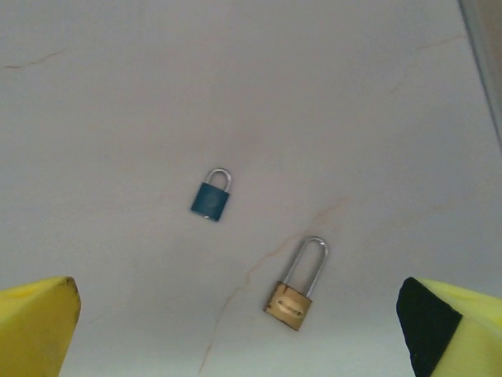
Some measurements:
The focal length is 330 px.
How far is the brass padlock seen at (295, 288) from the end effector fingertips? Reply in plain English. Answer: roughly 0.183 m
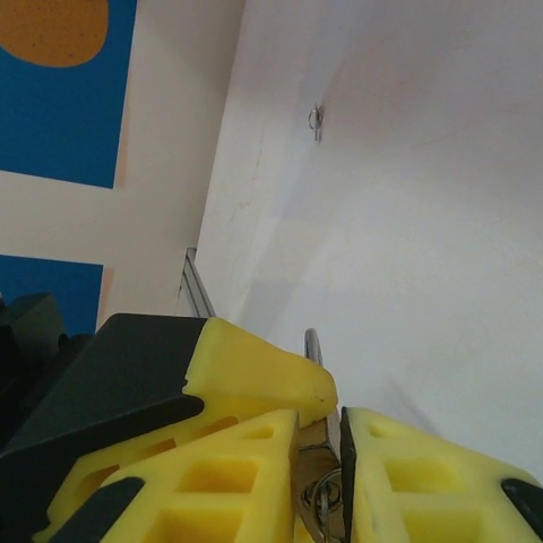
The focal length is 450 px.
How far is the key seen at (320, 494) from the end effector fingertips? Reply in plain English. Answer: roughly 0.020 m
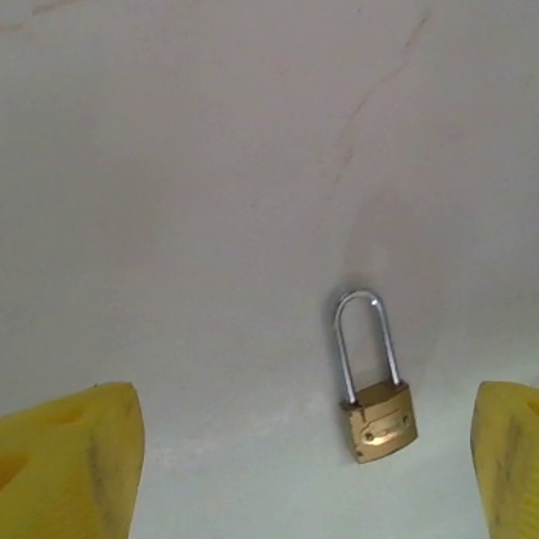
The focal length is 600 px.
How far is the padlock seen at (377, 414) from the end effector fingertips? Reply in plain English. Answer: roughly 0.165 m
